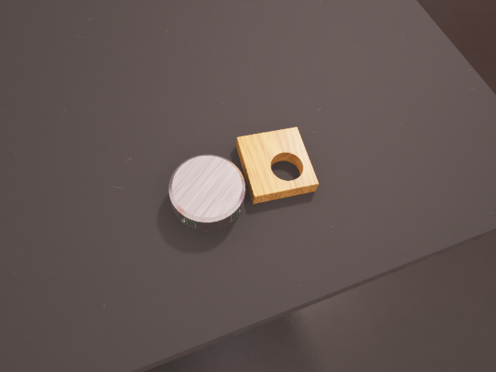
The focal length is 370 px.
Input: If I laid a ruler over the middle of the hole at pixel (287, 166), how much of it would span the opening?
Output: 4 cm
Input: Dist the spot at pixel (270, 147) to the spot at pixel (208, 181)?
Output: 9 cm
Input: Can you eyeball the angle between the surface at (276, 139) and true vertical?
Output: 90°
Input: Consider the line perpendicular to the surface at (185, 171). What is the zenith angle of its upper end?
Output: 0°
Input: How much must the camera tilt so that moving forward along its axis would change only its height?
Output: 28°
